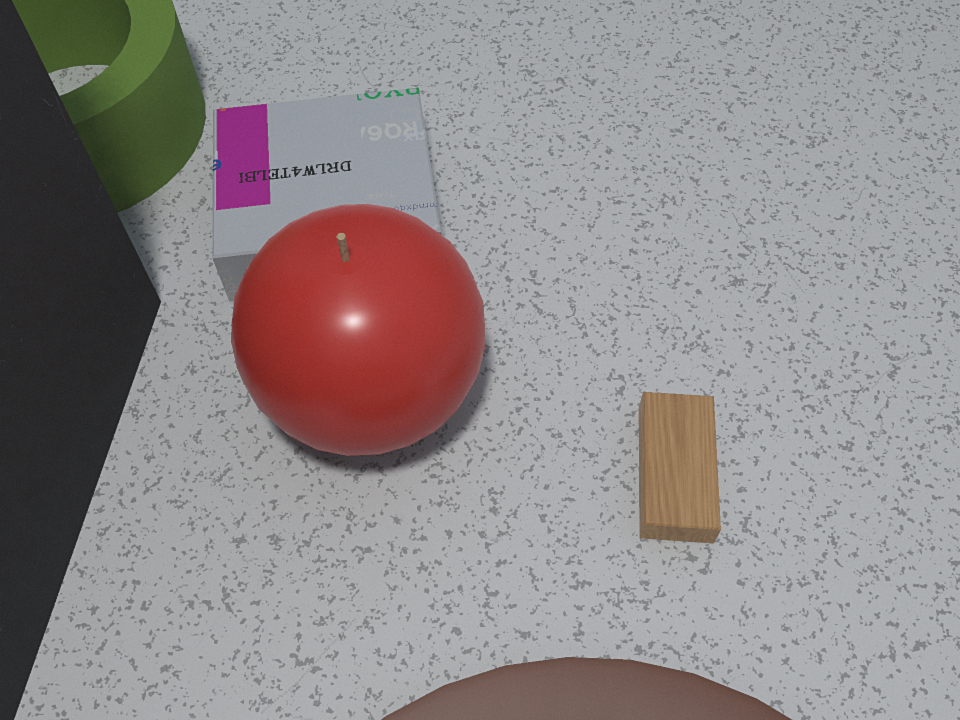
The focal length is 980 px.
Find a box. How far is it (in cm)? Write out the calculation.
Pixel: (313, 167)
Opposite edges: (213, 206), (431, 173)
Span in pixels = √((431 − 213)² + (206 − 173)²) = 220 px
Actual span ≈ 8.0 cm
Distance from the camera = focal length × actual span / span in pixels = 980 × 8.0 / 220 = 35.6 cm
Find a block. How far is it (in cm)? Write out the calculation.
Pixel: (678, 468)
Opposite edges: (680, 394), (680, 540)
Span in pixels = 540 − 394 = 146 px
Actual span ≈ 4.9 cm
Distance from the camera = focal length × actual span / span in pixels = 980 × 4.9 / 146 = 32.9 cm
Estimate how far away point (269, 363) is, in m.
0.284
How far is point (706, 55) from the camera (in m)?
0.434
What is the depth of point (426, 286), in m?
0.285
